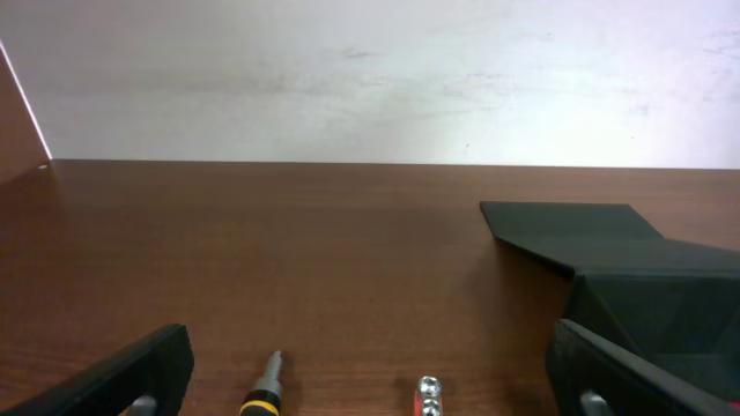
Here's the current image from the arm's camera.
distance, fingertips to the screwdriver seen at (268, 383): 19.1 centimeters
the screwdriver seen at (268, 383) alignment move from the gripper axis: left by 6.9 centimeters, down by 14.5 centimeters
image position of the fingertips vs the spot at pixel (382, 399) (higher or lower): higher
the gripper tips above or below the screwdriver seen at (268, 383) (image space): above
